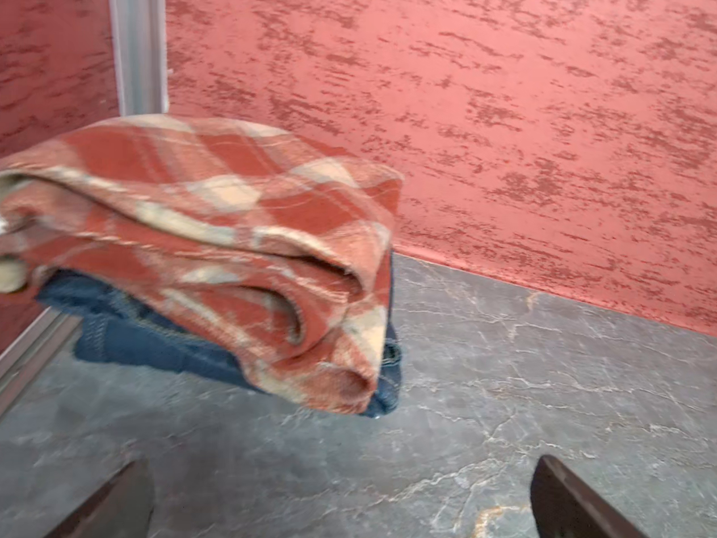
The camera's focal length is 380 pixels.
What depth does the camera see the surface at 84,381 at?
25.3 centimeters
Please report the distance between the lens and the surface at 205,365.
25.5 centimeters
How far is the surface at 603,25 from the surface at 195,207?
39.0 centimeters
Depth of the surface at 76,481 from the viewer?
21.1 centimeters
